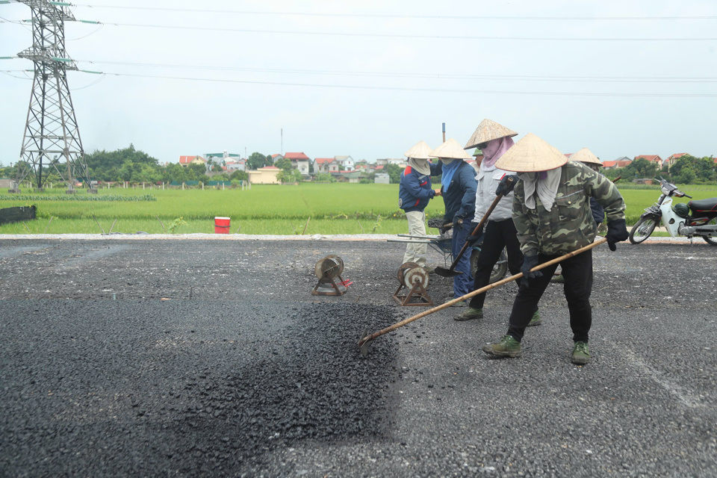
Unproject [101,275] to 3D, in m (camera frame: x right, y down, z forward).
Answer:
(-3.48, 0.49, 6.39)

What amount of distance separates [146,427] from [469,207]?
3.47 m

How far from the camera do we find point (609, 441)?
245 cm

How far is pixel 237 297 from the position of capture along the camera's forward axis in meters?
5.34

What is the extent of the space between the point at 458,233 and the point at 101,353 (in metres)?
3.46

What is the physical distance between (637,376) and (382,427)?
185 centimetres

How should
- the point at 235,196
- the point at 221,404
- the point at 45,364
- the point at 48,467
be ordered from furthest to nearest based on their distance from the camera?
the point at 235,196
the point at 45,364
the point at 221,404
the point at 48,467

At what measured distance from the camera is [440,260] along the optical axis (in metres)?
7.66

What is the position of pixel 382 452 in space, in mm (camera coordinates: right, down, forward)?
(121, 1071, 2363)

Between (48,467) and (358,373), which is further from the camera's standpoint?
(358,373)

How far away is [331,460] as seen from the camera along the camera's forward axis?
231 cm

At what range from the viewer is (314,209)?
18859 mm

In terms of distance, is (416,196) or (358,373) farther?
(416,196)

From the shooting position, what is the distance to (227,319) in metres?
4.50

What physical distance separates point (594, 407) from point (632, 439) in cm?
33

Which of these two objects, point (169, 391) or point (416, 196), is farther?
point (416, 196)

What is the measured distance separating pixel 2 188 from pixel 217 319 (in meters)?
22.4

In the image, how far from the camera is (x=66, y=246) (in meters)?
8.67

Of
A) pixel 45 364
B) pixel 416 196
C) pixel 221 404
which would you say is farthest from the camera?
pixel 416 196

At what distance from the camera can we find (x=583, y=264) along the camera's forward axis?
335 centimetres

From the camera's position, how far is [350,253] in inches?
317

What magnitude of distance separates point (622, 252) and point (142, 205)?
1803 cm

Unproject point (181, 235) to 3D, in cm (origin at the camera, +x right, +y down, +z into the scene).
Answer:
(-370, -7, 984)
